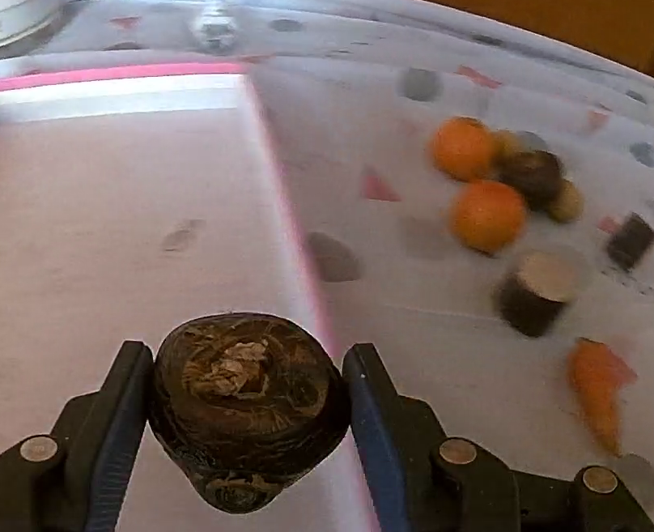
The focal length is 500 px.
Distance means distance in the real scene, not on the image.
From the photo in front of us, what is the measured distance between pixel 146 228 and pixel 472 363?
160mm

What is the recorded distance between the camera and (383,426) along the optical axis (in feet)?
0.30

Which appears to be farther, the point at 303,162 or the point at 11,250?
the point at 303,162

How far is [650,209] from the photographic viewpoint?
0.34m

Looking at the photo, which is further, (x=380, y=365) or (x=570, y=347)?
(x=570, y=347)

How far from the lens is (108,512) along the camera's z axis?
7.1 centimetres

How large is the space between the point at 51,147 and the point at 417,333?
21.6 cm

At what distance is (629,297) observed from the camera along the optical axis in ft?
0.89

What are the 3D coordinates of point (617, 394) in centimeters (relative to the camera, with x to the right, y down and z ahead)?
(15.2, 6.8, 22.0)

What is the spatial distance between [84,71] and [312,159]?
146 millimetres

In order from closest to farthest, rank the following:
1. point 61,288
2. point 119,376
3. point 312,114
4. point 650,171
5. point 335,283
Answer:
point 119,376, point 61,288, point 335,283, point 312,114, point 650,171

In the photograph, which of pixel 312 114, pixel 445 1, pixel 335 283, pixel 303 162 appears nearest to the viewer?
pixel 335 283

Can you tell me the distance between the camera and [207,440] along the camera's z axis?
0.10 metres

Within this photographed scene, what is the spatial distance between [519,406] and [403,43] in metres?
0.32

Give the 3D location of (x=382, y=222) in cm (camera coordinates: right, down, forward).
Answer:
(2.9, -2.2, 25.7)

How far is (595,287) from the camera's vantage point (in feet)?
0.88

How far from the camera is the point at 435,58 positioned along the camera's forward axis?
15.58 inches

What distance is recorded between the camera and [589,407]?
0.20 metres

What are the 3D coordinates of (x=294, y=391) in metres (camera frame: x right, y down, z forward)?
(-0.007, 0.027, 0.106)

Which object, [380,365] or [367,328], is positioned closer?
[380,365]

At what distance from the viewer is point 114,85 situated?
258mm

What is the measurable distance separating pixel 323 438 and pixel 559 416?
150mm

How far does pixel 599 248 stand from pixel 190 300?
0.846 ft
